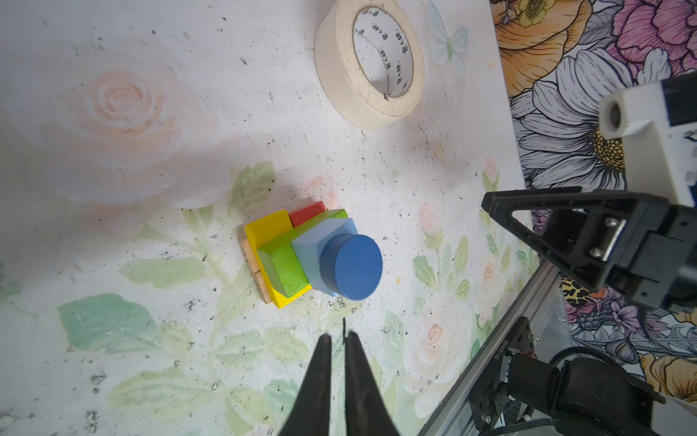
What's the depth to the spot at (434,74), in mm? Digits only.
340
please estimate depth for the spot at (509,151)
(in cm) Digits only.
45.7
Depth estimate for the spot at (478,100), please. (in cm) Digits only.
40.3
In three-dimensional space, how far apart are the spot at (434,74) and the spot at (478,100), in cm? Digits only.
11.5
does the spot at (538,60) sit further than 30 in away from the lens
No
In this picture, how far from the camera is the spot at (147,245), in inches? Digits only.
6.2
